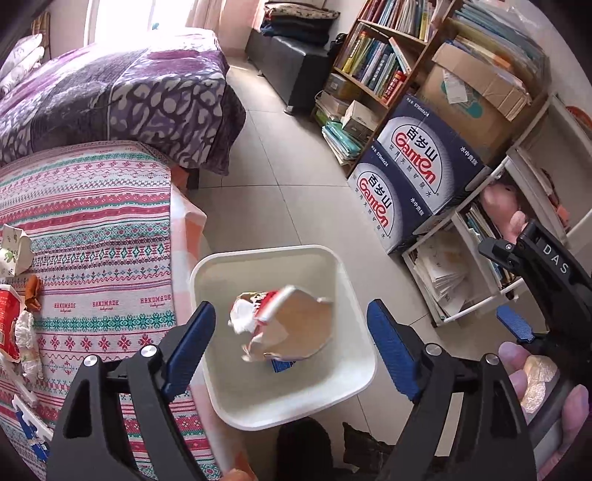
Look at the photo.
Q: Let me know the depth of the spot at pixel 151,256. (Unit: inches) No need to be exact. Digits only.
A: 10
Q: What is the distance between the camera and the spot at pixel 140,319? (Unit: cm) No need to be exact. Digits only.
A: 21
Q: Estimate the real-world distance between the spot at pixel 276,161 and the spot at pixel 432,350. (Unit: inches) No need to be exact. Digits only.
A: 34
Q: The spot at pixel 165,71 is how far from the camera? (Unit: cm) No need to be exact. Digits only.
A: 37
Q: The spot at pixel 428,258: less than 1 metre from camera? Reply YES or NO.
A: YES
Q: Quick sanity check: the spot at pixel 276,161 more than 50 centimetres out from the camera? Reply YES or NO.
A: YES
